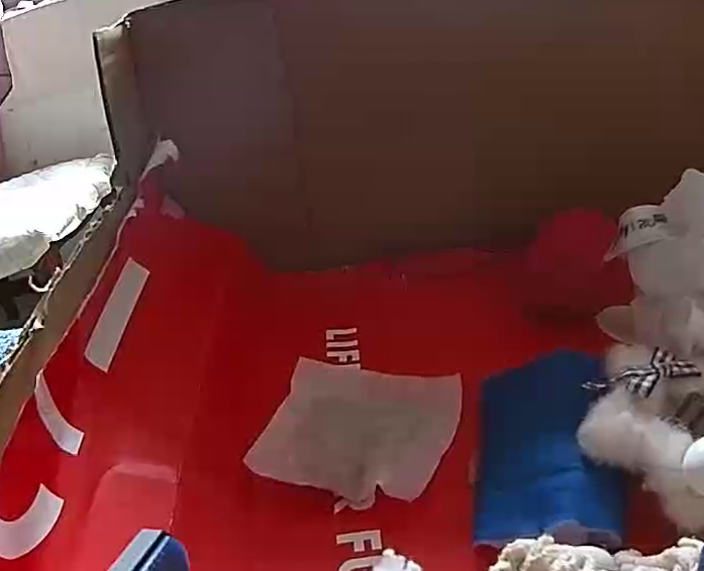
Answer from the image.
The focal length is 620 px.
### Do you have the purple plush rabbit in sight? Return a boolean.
False

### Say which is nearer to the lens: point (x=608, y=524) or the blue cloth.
Point (x=608, y=524).

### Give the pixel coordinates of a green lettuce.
I can't find the green lettuce in this picture.

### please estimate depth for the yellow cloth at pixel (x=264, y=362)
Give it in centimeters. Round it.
I don't see the yellow cloth anywhere in the frame.

